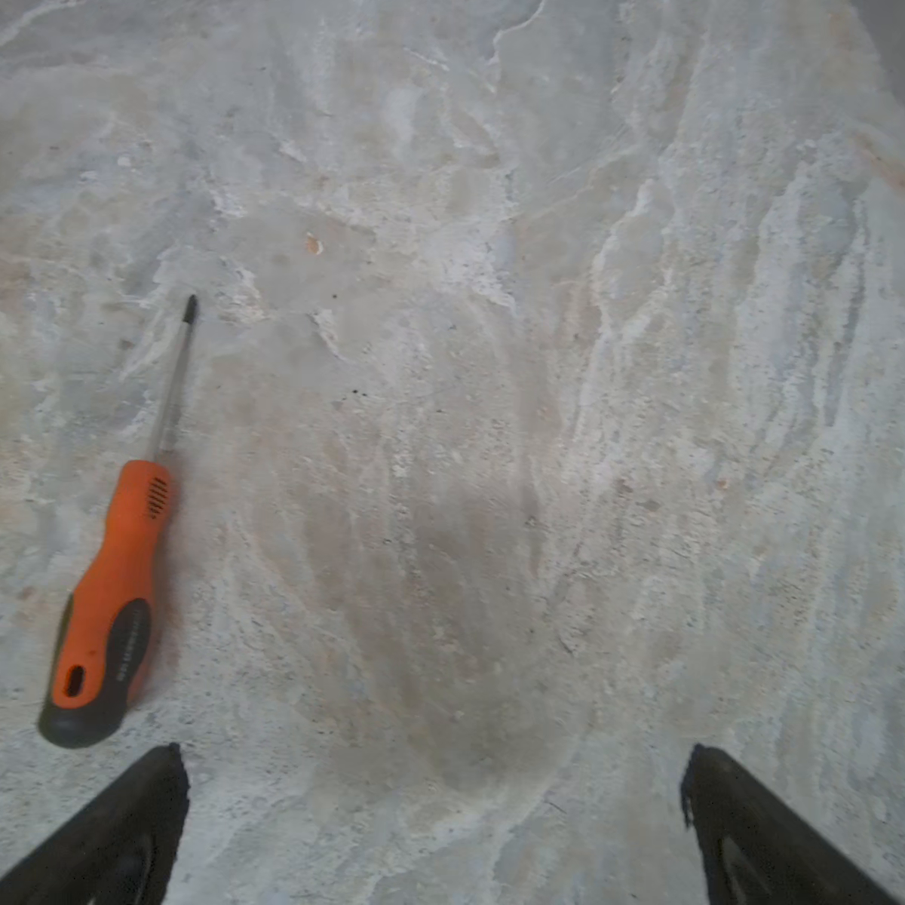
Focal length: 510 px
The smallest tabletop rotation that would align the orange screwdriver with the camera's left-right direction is 87°.
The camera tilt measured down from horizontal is 68°.
